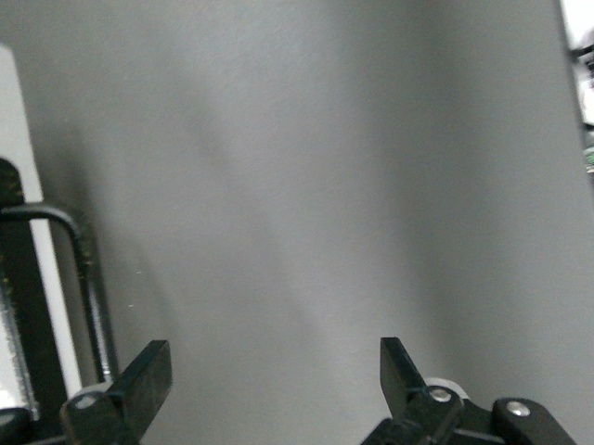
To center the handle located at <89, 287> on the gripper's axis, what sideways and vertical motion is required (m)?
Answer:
It's 0.093 m to the left and 0.031 m up in the gripper's frame.
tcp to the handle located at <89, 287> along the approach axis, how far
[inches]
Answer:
About 0.5 in, forward only.
